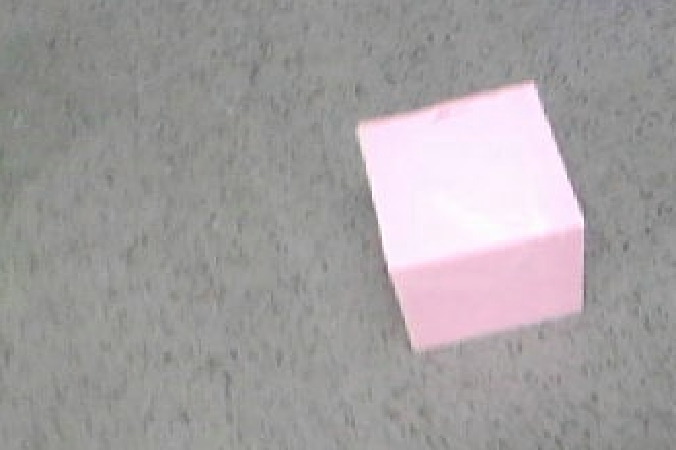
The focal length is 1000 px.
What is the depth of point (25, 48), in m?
0.45
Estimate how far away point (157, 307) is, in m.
0.38
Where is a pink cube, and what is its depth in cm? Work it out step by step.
Pixel: (481, 220)
Edges: (450, 101), (506, 328)
Span in the image = √((506 - 450)² + (328 - 101)²) = 234 px
Actual span ≈ 7.9 cm
Distance = focal length × actual span / span in the image = 1000 × 7.9 / 234 = 33.8 cm
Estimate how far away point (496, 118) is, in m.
0.33
